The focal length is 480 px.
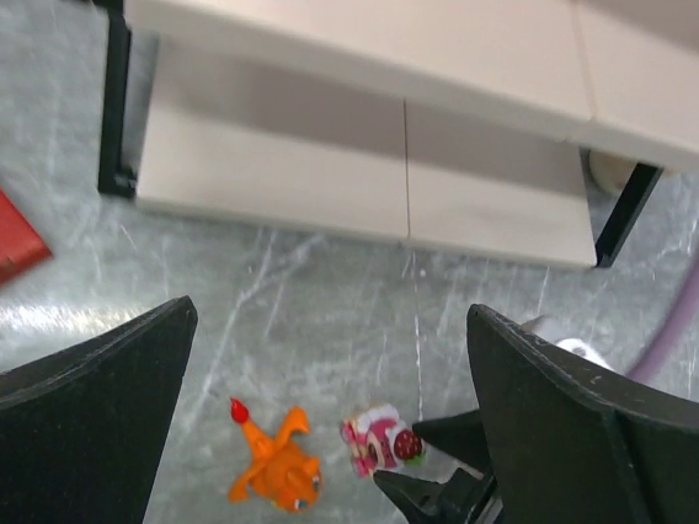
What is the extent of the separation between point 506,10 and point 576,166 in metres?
0.344

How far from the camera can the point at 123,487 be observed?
4.13 inches

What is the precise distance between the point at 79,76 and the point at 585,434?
17.31 inches

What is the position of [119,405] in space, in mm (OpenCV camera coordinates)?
(-49, 31, 103)

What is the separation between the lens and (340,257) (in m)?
0.433

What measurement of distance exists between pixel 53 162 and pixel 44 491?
0.352 meters

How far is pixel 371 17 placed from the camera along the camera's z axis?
0.213 meters

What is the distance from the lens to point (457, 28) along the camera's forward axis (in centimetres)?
23.2

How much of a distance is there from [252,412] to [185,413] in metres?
0.050

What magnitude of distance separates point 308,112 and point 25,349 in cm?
28.7

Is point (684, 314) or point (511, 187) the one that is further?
point (684, 314)

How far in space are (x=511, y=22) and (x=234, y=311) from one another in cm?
27.8

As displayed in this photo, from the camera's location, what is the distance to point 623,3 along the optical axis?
0.977ft

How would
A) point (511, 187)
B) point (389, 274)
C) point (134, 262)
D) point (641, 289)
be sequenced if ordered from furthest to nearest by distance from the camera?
1. point (641, 289)
2. point (511, 187)
3. point (389, 274)
4. point (134, 262)

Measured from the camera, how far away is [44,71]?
375 mm

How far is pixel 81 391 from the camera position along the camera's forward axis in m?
0.088

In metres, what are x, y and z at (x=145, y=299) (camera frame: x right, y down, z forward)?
(-0.154, 0.028, 0.363)

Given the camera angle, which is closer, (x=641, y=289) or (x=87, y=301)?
(x=87, y=301)

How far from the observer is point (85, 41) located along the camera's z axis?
0.393 meters

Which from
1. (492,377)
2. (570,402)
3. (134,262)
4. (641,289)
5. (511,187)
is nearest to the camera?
(570,402)

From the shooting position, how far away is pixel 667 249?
0.612 m

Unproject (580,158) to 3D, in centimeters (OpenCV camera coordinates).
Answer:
(26.6, -12.0, 55.2)

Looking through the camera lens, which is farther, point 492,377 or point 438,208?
point 438,208
